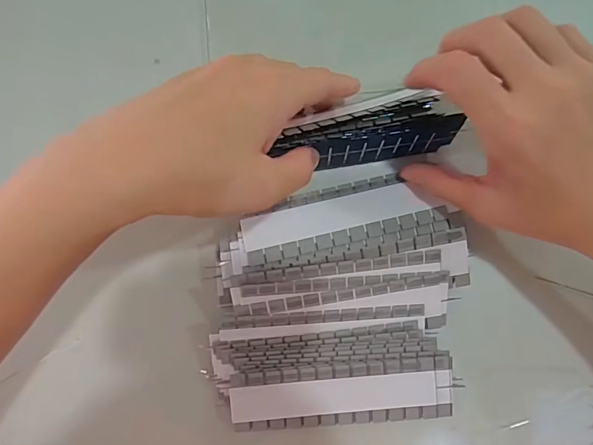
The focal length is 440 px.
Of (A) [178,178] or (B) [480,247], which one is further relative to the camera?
(B) [480,247]

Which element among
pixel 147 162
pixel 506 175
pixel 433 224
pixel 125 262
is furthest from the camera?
pixel 125 262

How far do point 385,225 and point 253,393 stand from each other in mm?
129

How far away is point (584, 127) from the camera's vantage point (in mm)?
188

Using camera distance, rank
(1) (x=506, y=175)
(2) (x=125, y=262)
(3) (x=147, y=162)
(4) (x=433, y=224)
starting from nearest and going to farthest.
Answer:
(3) (x=147, y=162) → (1) (x=506, y=175) → (4) (x=433, y=224) → (2) (x=125, y=262)

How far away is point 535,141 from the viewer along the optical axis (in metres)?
0.20

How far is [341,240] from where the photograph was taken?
0.27m

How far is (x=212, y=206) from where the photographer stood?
0.633ft

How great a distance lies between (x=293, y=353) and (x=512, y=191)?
0.512 ft

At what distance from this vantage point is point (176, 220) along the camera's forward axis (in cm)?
29.5

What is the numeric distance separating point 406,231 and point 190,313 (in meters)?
0.15

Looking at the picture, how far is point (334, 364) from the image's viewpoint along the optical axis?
0.27m

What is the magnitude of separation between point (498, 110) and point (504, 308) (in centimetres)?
13.8

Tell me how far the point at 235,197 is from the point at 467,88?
120 millimetres

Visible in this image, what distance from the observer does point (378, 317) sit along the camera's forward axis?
0.27 metres

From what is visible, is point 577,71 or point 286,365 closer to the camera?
point 577,71

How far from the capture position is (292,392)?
0.876 ft

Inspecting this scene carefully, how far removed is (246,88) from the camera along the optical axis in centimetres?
19.8

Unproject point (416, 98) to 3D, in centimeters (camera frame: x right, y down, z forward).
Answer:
(7.2, -7.5, 25.8)

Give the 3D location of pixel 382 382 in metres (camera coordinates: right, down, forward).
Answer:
(0.053, 0.099, 0.266)

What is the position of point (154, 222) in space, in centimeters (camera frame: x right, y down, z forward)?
(-9.1, 0.0, 29.3)

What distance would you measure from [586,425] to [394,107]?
23.7 cm

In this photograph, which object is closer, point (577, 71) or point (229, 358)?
point (577, 71)
